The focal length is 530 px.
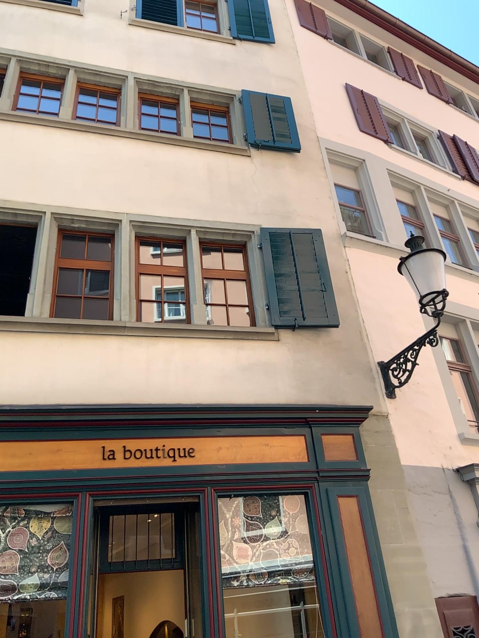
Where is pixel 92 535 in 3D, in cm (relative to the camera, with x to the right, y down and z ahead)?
(-119, 176, 429)

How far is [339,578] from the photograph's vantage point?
4.43 meters

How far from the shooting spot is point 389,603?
4.41 m

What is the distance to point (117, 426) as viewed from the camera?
15.5ft

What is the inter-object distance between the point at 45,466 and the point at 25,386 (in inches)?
29.4

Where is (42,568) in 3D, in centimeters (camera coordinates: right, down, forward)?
(-155, 197, 418)

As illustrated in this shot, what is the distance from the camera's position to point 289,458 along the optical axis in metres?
4.94

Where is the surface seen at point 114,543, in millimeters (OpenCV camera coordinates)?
(-1038, 1868, 4410)

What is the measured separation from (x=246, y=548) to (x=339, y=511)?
2.85ft

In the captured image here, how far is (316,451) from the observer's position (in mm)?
4973

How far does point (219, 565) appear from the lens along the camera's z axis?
4.36 meters

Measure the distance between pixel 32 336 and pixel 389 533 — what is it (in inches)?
147

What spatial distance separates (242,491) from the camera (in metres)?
4.73

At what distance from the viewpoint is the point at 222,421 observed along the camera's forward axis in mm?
4969

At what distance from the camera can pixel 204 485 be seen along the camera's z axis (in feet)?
15.2
